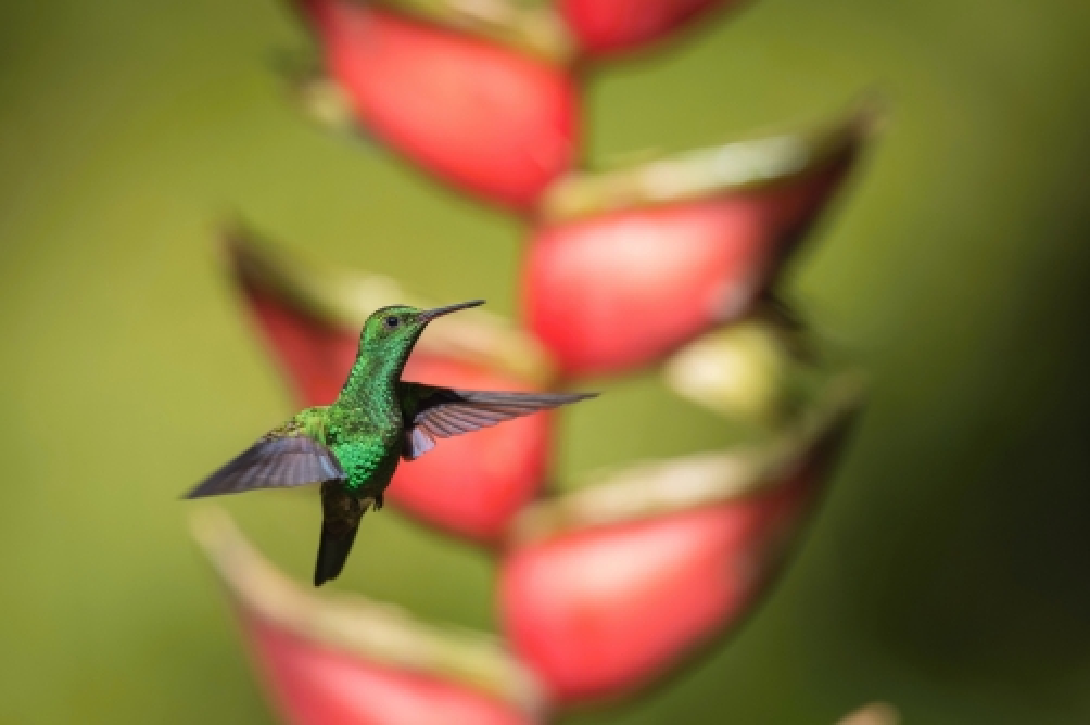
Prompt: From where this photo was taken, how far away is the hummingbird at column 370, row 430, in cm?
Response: ~65.8cm

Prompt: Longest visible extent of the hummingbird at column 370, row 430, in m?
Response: ~0.108m

